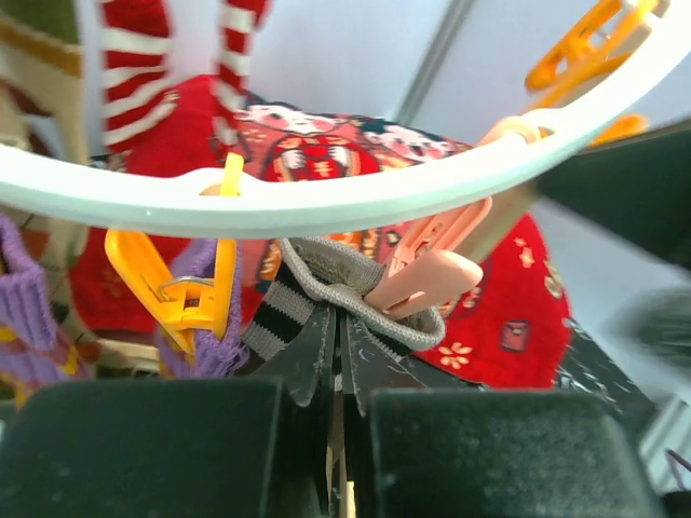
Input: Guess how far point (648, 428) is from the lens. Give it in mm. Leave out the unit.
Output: 622
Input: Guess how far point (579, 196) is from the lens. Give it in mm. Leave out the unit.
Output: 145
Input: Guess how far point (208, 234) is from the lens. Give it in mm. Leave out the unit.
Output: 88
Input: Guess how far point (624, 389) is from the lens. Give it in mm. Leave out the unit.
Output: 660
